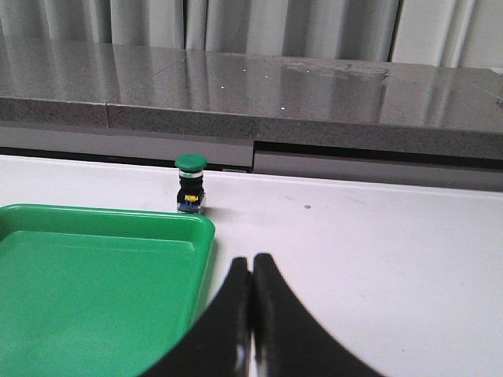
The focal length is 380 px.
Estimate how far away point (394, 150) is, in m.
0.566
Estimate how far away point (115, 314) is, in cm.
34.4
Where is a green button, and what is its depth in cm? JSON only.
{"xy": [187, 162], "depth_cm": 45.5}
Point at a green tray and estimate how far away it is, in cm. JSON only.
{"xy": [102, 284], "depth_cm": 37.6}
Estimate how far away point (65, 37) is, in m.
1.150
